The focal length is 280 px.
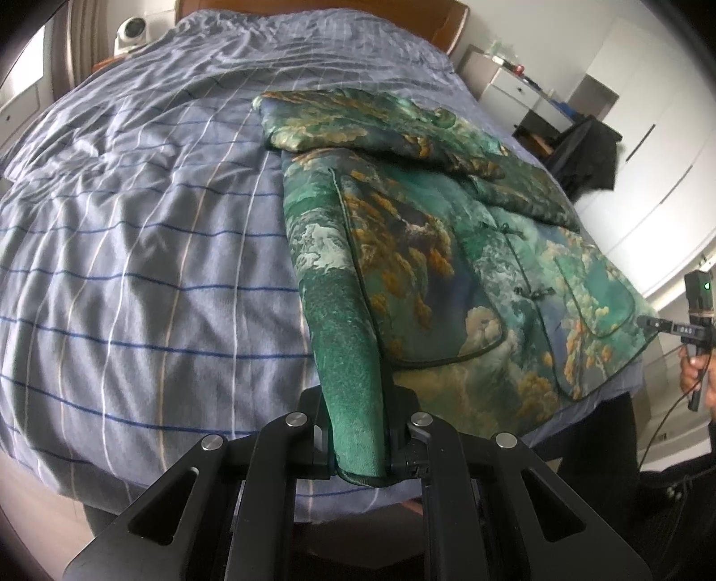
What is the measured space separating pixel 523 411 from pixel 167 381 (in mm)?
258

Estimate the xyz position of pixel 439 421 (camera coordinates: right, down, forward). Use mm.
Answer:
(25, 37, 75)

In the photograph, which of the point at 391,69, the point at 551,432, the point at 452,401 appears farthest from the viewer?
the point at 391,69

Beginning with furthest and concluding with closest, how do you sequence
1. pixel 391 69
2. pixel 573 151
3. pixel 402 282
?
pixel 573 151 > pixel 391 69 > pixel 402 282

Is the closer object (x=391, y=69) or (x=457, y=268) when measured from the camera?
(x=457, y=268)

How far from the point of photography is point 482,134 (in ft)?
1.548

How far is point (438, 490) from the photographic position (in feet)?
0.161

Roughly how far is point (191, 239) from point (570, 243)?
1.738 ft

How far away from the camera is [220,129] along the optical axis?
0.271 meters

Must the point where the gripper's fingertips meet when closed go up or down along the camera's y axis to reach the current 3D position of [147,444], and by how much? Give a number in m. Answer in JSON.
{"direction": "down", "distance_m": 0.051}

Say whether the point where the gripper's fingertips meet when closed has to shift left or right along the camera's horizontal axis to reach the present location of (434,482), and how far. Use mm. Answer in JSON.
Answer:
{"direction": "right", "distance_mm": 18}

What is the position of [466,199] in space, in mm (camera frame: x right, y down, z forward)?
(127, -114, 292)

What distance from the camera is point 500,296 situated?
227 mm

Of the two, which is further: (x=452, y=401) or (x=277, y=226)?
(x=277, y=226)

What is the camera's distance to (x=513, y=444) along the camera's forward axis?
0.201 ft

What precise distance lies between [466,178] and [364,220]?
22.7cm

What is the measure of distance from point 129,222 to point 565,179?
230.9 centimetres

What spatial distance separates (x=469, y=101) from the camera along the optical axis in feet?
2.760

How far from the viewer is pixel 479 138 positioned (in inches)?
18.00

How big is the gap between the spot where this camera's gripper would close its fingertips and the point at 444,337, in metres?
0.070

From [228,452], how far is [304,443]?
23 mm

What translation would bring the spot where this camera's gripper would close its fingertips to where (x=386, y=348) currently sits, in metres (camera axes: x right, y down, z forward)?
(0.017, -0.006, 0.023)

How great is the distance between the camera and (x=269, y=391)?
153 millimetres

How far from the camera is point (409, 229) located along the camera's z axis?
0.214 m

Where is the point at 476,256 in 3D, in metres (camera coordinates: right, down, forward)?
(0.112, -0.038, 0.241)
